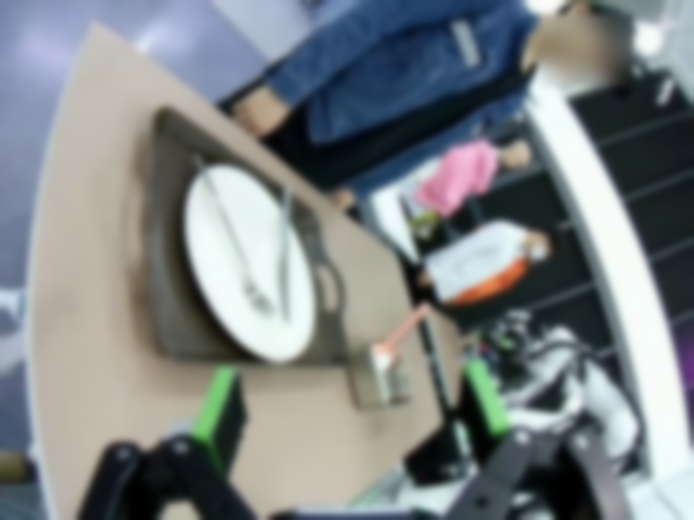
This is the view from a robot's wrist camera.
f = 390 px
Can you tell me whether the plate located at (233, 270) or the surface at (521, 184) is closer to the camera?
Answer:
the plate located at (233, 270)
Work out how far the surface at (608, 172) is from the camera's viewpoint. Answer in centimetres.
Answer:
362 cm
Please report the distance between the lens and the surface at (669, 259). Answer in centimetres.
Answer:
323 cm
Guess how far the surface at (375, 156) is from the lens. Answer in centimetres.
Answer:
80 cm
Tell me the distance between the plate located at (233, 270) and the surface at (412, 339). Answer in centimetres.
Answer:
83 cm
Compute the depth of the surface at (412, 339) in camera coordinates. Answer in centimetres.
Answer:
116 cm
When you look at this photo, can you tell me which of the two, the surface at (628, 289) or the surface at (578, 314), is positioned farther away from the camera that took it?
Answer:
the surface at (578, 314)
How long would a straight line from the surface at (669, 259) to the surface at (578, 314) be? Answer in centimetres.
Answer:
126 cm
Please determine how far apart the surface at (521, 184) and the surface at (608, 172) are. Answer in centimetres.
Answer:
111 cm
